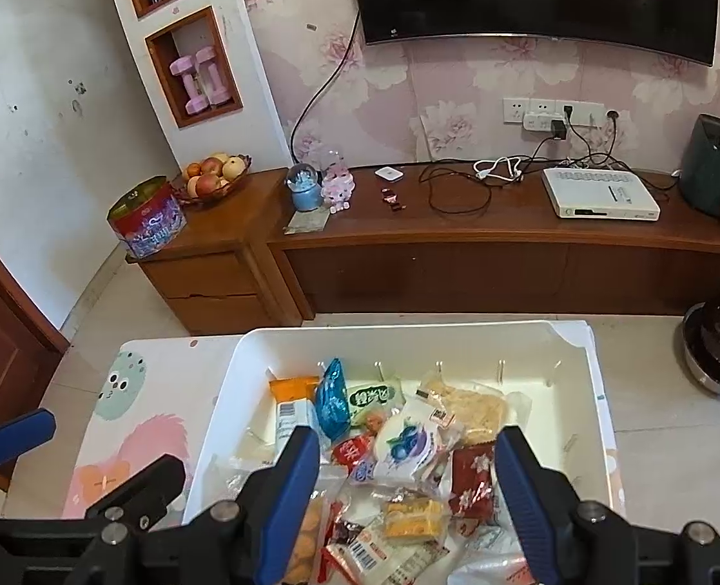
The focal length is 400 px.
Q1. Looking at this photo, is pixel (279, 522) farther from the camera than pixel (506, 176)? Write 1 for yes and 0 for no.
A1. 0

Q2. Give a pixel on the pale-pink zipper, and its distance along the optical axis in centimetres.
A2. Not found

Q3. Report the depth value at pixel (120, 520).
A3. Roughly 9.1 cm

